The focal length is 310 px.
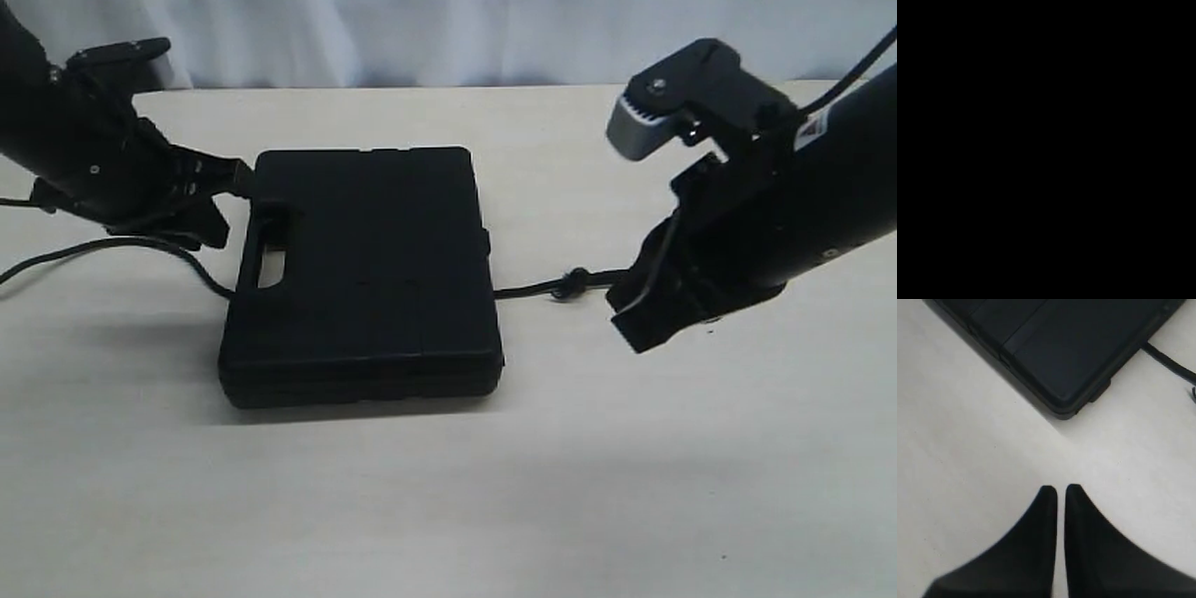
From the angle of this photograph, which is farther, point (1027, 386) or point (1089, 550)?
point (1027, 386)

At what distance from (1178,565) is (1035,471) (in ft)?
0.505

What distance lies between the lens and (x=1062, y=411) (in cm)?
25.3

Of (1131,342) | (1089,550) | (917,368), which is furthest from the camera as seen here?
(917,368)

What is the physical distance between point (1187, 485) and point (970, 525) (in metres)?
0.207

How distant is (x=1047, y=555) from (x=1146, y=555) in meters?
0.022

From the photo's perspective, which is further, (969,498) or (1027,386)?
(969,498)

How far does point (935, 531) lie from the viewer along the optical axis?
0.990 feet

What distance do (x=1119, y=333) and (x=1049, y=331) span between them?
2.18 inches

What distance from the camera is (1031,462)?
30.1 cm

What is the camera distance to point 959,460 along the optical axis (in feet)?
1.009

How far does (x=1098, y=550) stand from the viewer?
2.83 inches

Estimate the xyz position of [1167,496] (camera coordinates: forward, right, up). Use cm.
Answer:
(28.6, 11.2, -4.4)

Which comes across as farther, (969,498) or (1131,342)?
(969,498)

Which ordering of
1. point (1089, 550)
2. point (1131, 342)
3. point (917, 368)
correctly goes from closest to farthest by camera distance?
point (1089, 550), point (1131, 342), point (917, 368)

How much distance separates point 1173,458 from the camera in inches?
11.37

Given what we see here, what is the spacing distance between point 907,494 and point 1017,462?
4.44 inches

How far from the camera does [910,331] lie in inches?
12.90

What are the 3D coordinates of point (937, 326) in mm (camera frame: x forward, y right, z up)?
(325, -116, 129)

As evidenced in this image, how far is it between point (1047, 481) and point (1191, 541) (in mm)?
140

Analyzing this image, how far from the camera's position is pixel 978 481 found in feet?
0.995

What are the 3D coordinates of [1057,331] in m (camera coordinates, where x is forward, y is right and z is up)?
(0.247, 0.009, 0.095)

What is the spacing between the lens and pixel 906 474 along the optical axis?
31.1 centimetres
